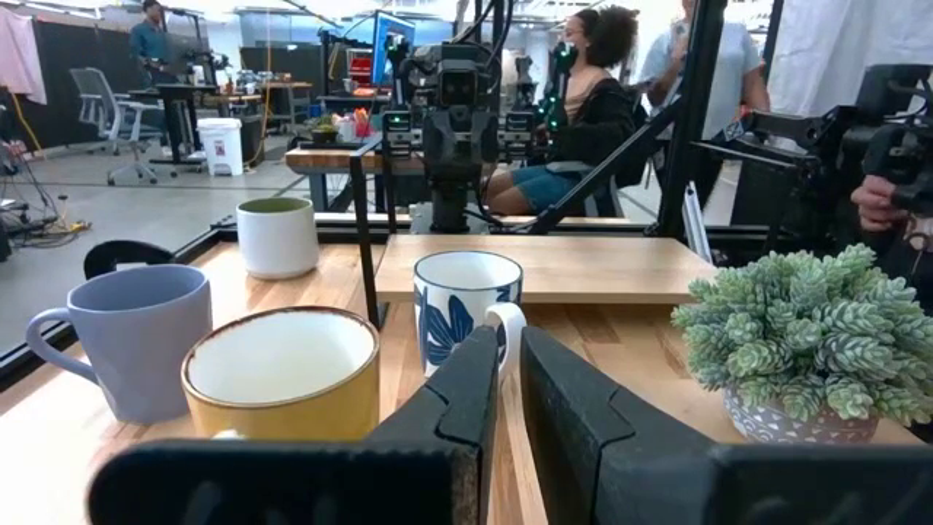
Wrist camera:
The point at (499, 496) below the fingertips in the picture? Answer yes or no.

yes

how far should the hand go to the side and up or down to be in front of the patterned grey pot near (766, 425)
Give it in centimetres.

right by 19.5 centimetres, down by 15.9 centimetres

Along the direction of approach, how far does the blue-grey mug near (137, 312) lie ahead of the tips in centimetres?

around 18.8 centimetres

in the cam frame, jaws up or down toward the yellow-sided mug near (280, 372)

down

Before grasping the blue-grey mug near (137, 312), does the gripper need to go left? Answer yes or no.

yes

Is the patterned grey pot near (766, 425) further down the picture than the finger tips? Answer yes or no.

yes

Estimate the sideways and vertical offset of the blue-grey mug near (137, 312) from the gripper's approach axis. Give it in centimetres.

left by 23.5 centimetres, down by 8.1 centimetres

